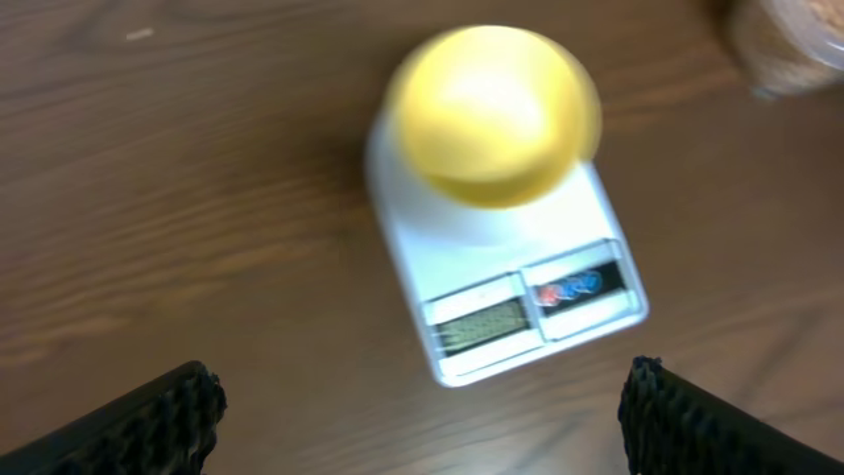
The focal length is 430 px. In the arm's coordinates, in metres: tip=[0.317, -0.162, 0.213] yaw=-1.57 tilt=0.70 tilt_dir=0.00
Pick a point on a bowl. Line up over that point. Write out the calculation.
Bowl: at (491, 111)
Spot straight below the gripper: (423, 357)
Gap right in the image ~ 0.045 m
Gap up in the image ~ 0.162 m
Image right, in the arm's axes = (cos(yaw), sin(yaw)) = (cos(-1.57), sin(-1.57)) = (0.001, -1.000)
Image up, in the arm's axes = (-sin(yaw), cos(yaw)) = (1.000, 0.001)
Move = gap right * image right + gap up * image up = 0.045 * (0.001, -1.000) + 0.162 * (1.000, 0.001) = (0.162, -0.045) m
Goal = tip + move = (0.317, -0.162) + (0.162, -0.045) = (0.479, -0.207) m
Distance to move = sqrt(0.162**2 + (-0.045)**2) = 0.168 m
Lined up to begin with (within 0.02 m)? 0.168 >= 0.02, so no
